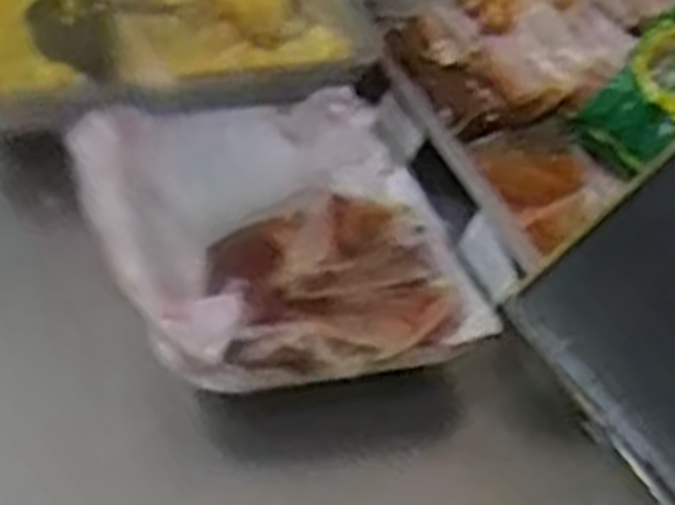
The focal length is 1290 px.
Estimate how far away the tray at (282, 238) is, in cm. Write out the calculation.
Opposite edges: (68, 134), (496, 329)
Actual span: about 27.7 cm
Apparent span = sqrt((496 - 68)^2 + (329 - 134)^2) = 470 px
Depth = focal length * actual span / apparent span = 1290 * 27.7 / 470 = 76.0 cm
